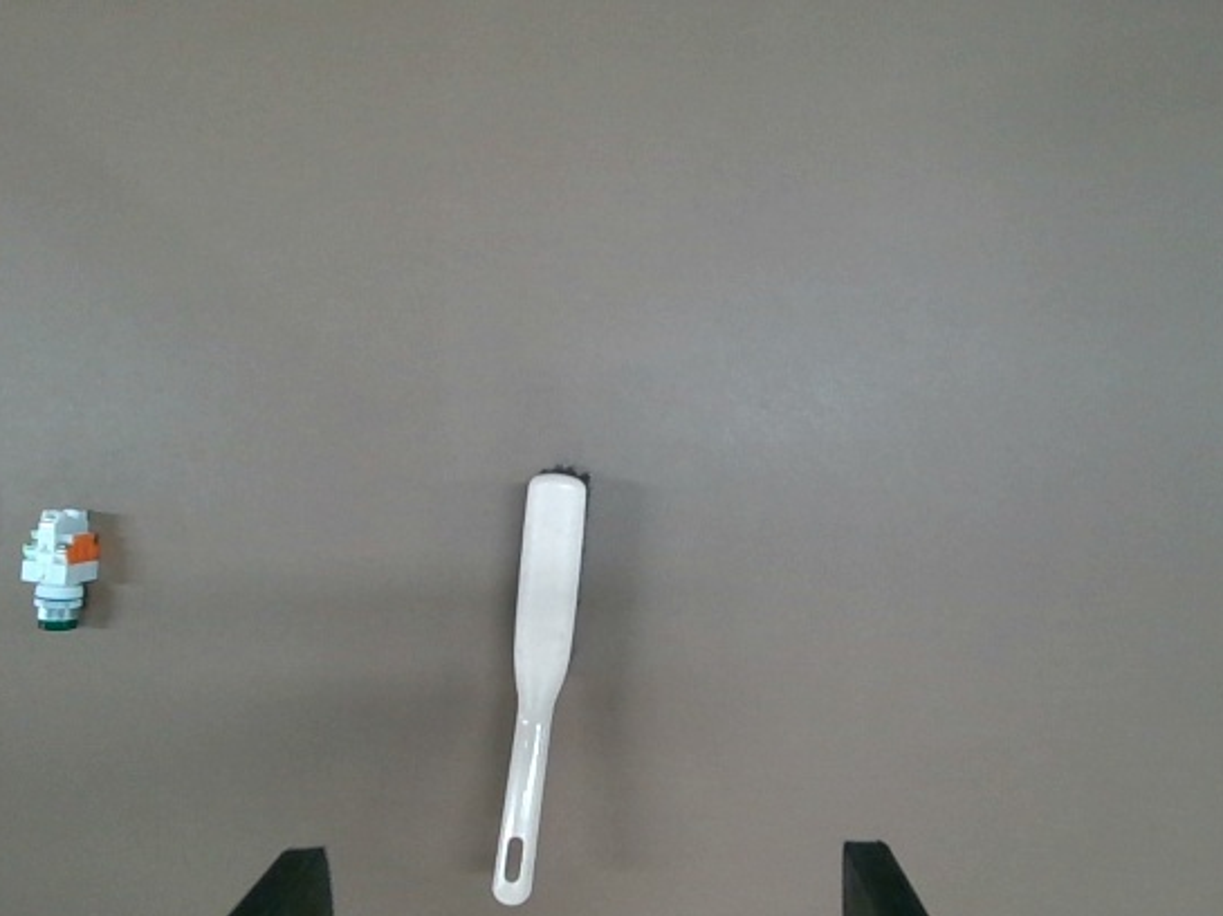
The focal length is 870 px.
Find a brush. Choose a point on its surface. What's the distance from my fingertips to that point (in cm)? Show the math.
Where the fingertips would meet: at (587, 858), depth ≈ 16.4 cm
Brush: at (544, 652), depth ≈ 57.3 cm
Forward = object depth - fingertip depth = 57.3 - 16.4 = 40.9 cm
Right of the fingertips ≈ -5.6 cm
Down from the fingertips ≈ 1.3 cm
Total distance = √(forward² + right² + down²) = √(40.9² + (-5.6)² + 1.3²) = 41.3 cm
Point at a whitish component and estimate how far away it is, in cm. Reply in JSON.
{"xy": [61, 571], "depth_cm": 58.1}
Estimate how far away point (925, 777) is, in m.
0.63
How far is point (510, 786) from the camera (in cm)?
58.3
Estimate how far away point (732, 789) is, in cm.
62.7
